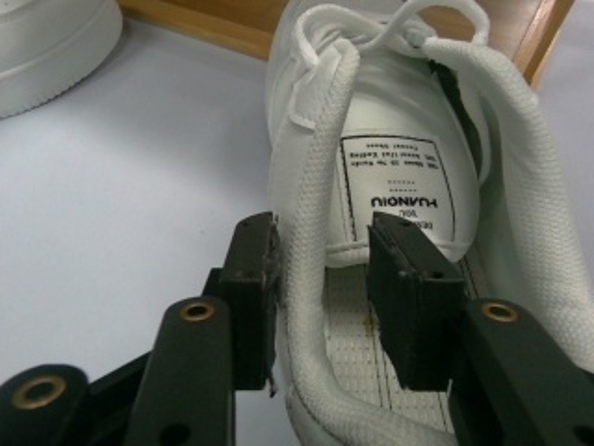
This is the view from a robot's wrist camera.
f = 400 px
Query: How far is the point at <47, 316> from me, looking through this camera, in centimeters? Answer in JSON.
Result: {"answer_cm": 18.3}
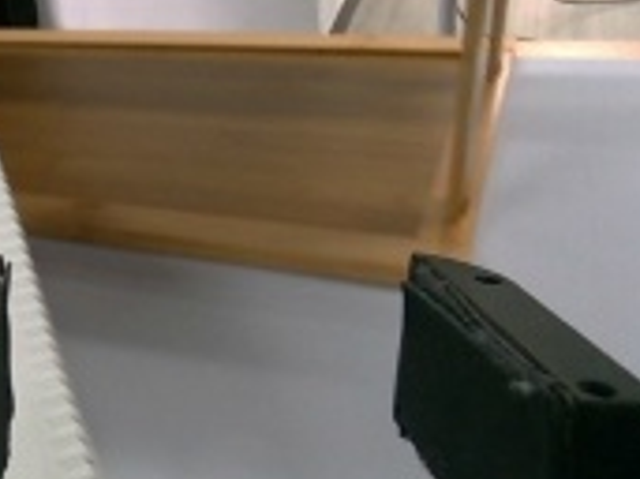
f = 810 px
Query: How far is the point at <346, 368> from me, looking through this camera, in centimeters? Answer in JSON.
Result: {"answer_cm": 28.8}
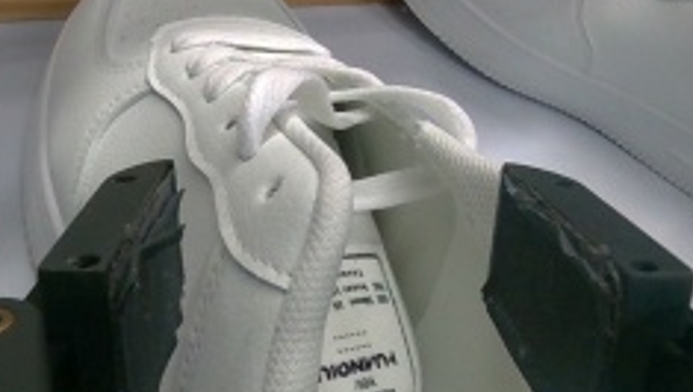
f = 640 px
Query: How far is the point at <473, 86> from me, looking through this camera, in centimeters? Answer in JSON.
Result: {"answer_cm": 36.8}
